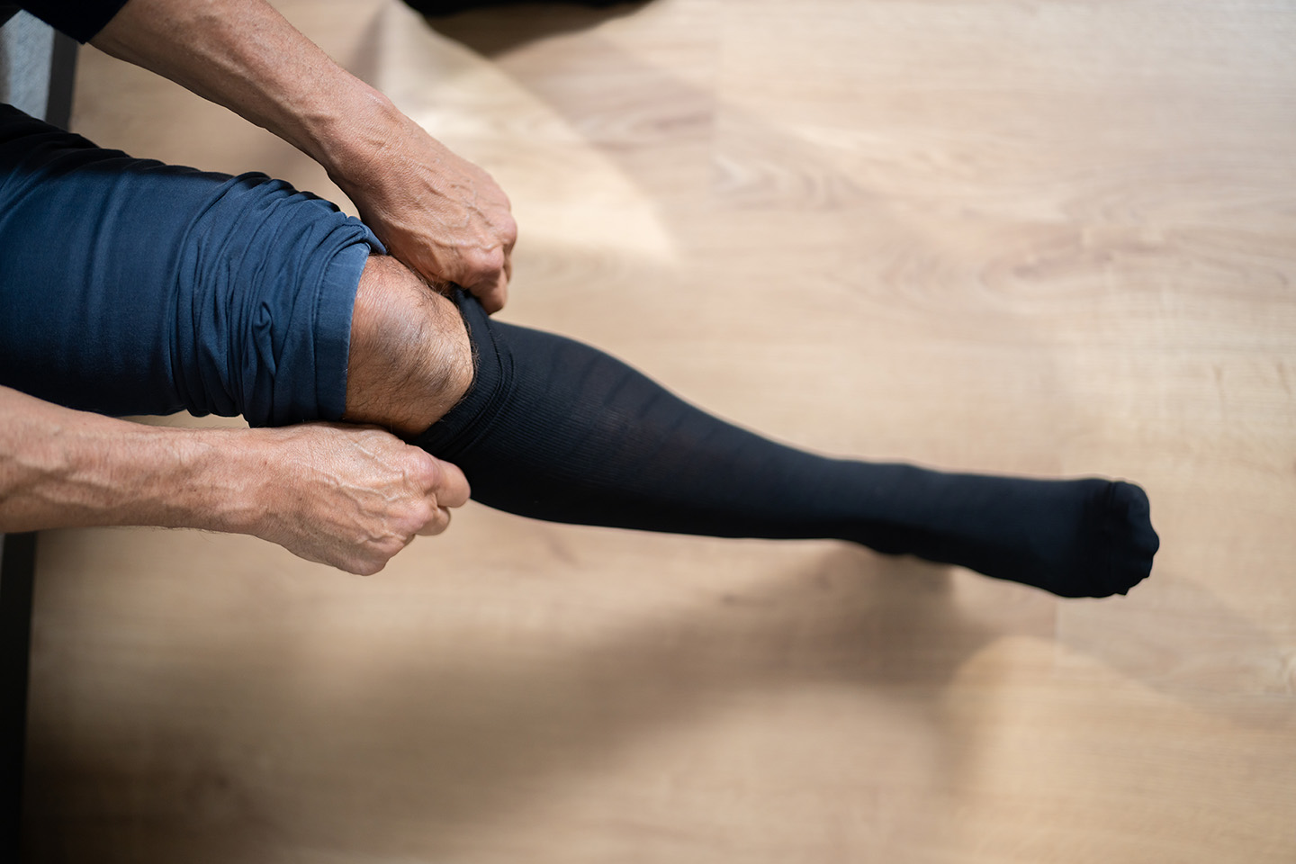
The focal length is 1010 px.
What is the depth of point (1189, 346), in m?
0.790
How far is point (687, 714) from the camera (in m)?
0.789
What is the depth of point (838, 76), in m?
0.849
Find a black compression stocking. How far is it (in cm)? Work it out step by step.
Location: (759, 485)
Endpoints: (453, 412), (1147, 557)
Size in pixels = sqrt((1147 - 453)^2 + (557 - 412)^2) = 709 px
Real size ≈ 46.0 cm
Distance from the camera = focal length * real size / size in pixels = 1010 * 46.0 / 709 = 65.5 cm
